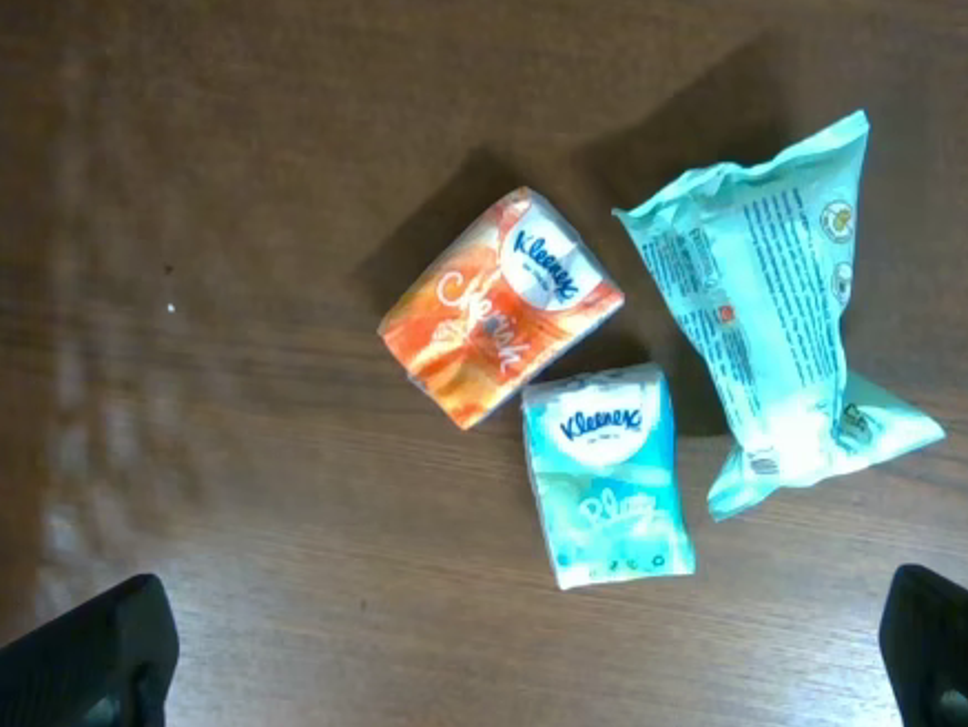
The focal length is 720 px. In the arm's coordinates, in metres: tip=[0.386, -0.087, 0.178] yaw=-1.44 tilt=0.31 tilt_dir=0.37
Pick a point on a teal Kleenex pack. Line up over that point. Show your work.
Teal Kleenex pack: at (599, 417)
Spot straight below the gripper: (566, 380)
Gap right in the picture: about 0.013 m
Gap up in the picture: about -0.012 m
Picture right, in the arm's axes = (cos(yaw), sin(yaw)) = (cos(-1.44), sin(-1.44)) = (0.130, -0.991)
Picture up, in the arm's axes = (-sin(yaw), cos(yaw)) = (0.991, 0.130)
Move = gap right * picture right + gap up * picture up = 0.013 * (0.130, -0.991) + (-0.012) * (0.991, 0.130) = (-0.010, -0.014) m
New position = tip + move = (0.386, -0.087) + (-0.010, -0.014) = (0.376, -0.101) m
Distance to move = sqrt((-0.010)^2 + (-0.014)^2) = 0.017 m
Already lined up (within 0.02 m)? 0.017 < 0.02, so yes
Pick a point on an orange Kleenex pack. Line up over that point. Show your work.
Orange Kleenex pack: at (515, 291)
Spot straight below the gripper: (566, 380)
Gap right in the picture: about -0.018 m
Gap up in the picture: about 0.031 m
Picture right, in the arm's axes = (cos(yaw), sin(yaw)) = (cos(-1.44), sin(-1.44)) = (0.130, -0.991)
Picture up, in the arm's axes = (-sin(yaw), cos(yaw)) = (0.991, 0.130)
Move = gap right * picture right + gap up * picture up = -0.018 * (0.130, -0.991) + 0.031 * (0.991, 0.130) = (0.028, 0.022) m
New position = tip + move = (0.386, -0.087) + (0.028, 0.022) = (0.414, -0.065) m
Distance to move = sqrt(0.028^2 + 0.022^2) = 0.036 m
Already lined up (within 0.02 m)? 0.036 >= 0.02, so no
